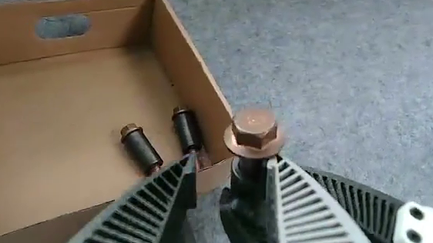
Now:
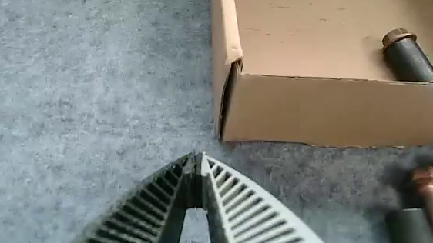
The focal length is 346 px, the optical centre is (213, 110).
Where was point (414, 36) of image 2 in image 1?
[140, 129]
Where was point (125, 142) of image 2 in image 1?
out of view
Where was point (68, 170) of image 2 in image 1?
out of view
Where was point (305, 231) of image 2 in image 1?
on the gripper
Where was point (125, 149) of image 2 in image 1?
out of view
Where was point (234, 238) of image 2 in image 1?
on the gripper
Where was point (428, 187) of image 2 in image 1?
out of view
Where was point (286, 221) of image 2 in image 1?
on the gripper
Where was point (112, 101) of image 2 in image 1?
out of view
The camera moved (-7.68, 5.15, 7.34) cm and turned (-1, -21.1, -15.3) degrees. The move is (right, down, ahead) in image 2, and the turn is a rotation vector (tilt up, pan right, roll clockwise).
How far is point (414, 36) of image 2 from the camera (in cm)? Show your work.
Match in image 1: (140, 129)
Lens distortion: small
Without the rotation = (140, 129) rotated by (1, 21.1, 15.3) degrees = (266, 120)
Shift in x = 266 - 414 = -148 px
Pixels from centre = 266 - 213 = 53 px
Depth = (focal length * move right - pixels from centre * move ahead) / shift = (346 * (-7.68) - 53 * 7.34) / (-148) = (-2657.28 - 389.02) / (-148) = -3046.3 / (-148) = 20.6 cm
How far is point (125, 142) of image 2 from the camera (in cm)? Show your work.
Match in image 1: out of view, so can't triangulate
Estimated depth: about 17.8 cm
